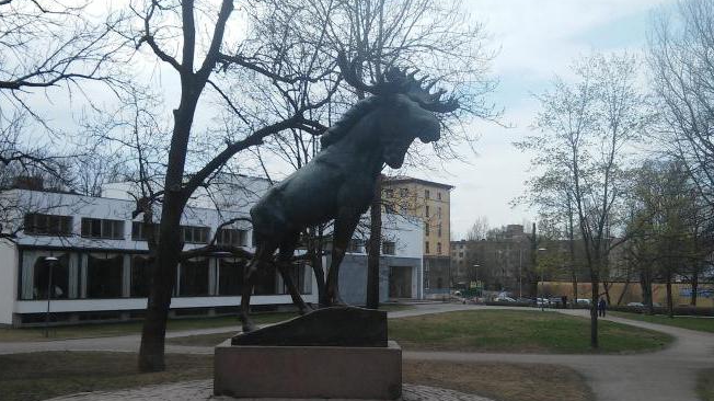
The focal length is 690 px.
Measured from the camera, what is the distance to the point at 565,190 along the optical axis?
2506cm

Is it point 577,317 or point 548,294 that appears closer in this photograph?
point 577,317

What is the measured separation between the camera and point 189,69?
15.5 m

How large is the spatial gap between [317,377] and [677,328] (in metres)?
35.1

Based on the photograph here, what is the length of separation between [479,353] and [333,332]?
55.6ft

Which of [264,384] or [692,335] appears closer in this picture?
[264,384]

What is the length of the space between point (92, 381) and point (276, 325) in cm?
510

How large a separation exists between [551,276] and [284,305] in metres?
24.2

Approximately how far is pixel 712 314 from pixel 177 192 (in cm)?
5012

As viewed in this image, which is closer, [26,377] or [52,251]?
[26,377]

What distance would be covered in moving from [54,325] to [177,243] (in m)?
25.4

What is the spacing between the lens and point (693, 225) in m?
18.7

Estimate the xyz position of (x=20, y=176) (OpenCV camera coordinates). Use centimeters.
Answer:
(-846, -59, 1726)

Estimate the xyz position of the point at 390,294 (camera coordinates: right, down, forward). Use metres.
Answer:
(3.46, 9.71, 71.02)

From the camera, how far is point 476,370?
58.6 feet

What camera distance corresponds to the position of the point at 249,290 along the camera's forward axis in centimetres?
823

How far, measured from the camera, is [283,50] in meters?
15.4

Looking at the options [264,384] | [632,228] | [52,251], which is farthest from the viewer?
[52,251]

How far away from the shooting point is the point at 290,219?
26.4 ft

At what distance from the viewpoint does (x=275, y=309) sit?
5146 centimetres

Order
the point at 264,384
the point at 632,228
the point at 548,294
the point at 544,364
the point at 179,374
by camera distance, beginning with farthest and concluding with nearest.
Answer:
the point at 548,294
the point at 632,228
the point at 544,364
the point at 179,374
the point at 264,384

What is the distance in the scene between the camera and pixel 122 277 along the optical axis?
4146 cm

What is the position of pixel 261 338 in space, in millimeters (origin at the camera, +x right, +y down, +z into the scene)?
(-1015, 1455, 7257)
